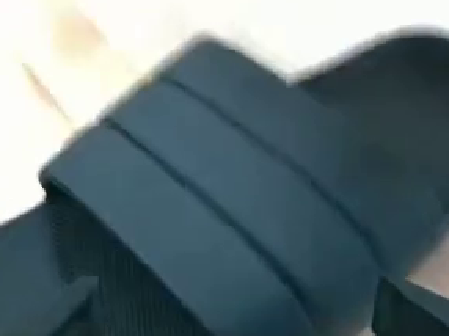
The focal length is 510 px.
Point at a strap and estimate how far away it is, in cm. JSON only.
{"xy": [187, 245], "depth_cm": 13.4}
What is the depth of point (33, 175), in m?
0.209
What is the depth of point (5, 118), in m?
0.230
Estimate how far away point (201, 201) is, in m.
0.140
